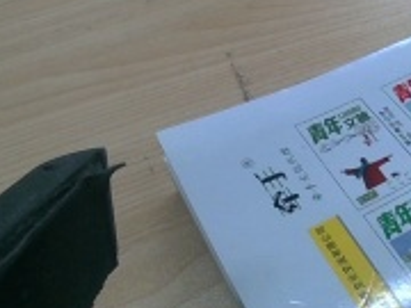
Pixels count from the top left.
Q: Please report the distance between the lens and the spot at pixel column 402, row 90.
A: 0.16 m B: 0.24 m
A: A: 0.16 m
Q: how far away is the spot at pixel column 119, row 87 from the camera in this shot
A: 0.12 m B: 0.21 m
A: B: 0.21 m
Q: What depth does the camera see the spot at pixel column 206, row 101 at?
A: 0.51 m B: 0.32 m C: 0.20 m
A: C: 0.20 m
Q: Please report the distance between the lens and the spot at pixel column 188, row 183.
A: 0.29 m B: 0.15 m C: 0.57 m D: 1.13 m
A: B: 0.15 m
Q: Based on this photo, what's the distance between the spot at pixel column 206, row 101 and the spot at pixel column 378, row 124?
A: 0.01 m B: 0.04 m C: 0.07 m D: 0.02 m
A: C: 0.07 m
Q: Depth-wise, which is further back, the spot at pixel column 318, row 28 or the spot at pixel column 359, row 206?
A: the spot at pixel column 318, row 28 B: the spot at pixel column 359, row 206
A: A: the spot at pixel column 318, row 28
